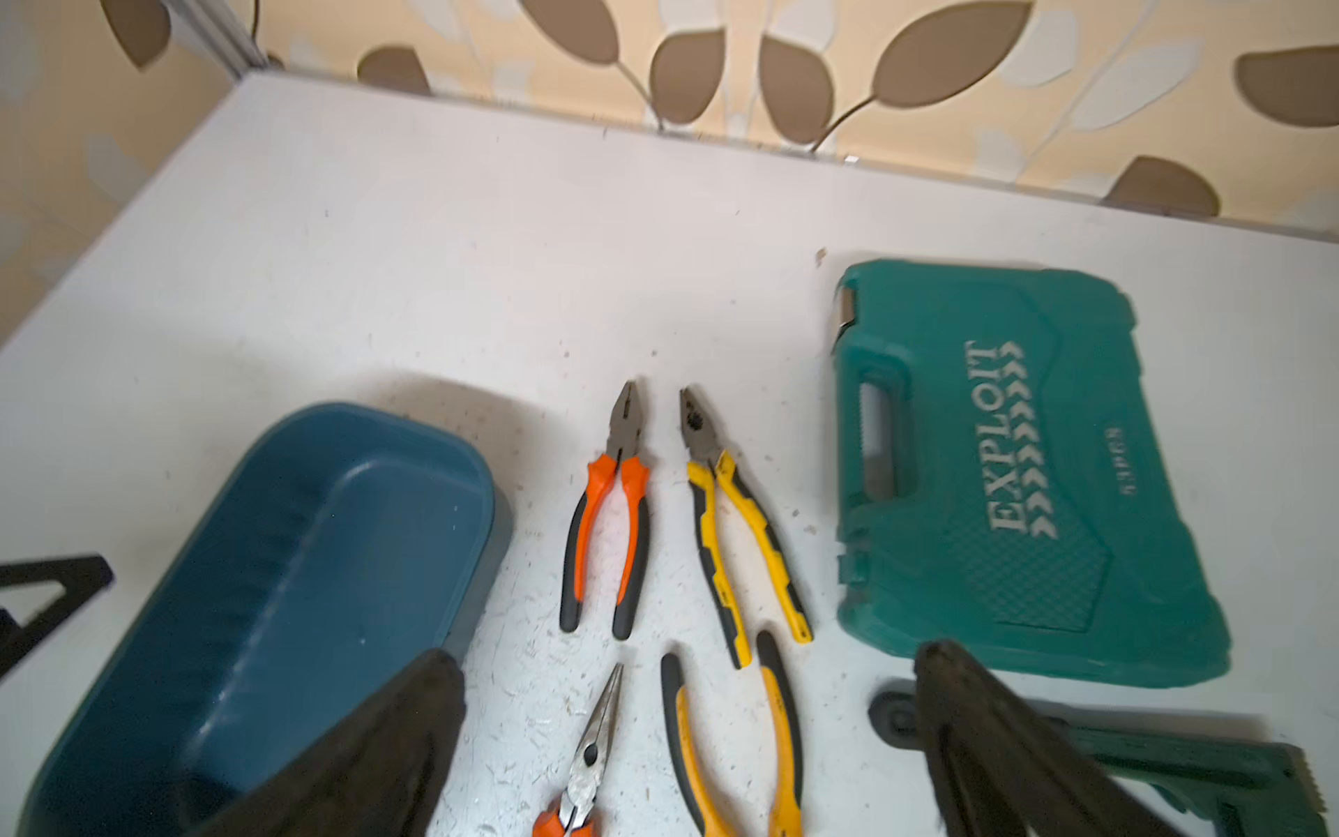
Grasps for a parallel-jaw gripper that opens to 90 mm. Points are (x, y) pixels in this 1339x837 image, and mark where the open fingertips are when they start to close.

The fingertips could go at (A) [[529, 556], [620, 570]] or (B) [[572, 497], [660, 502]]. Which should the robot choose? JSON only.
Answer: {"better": "B", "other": "blocked"}

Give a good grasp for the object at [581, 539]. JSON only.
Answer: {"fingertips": [[567, 497], [667, 505]]}

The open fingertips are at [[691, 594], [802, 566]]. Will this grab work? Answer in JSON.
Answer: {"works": true}

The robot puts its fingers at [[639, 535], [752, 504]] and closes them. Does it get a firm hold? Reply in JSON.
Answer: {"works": false, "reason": "finger_hits_object"}

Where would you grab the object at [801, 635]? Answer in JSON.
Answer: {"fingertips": [[676, 527], [773, 492]]}

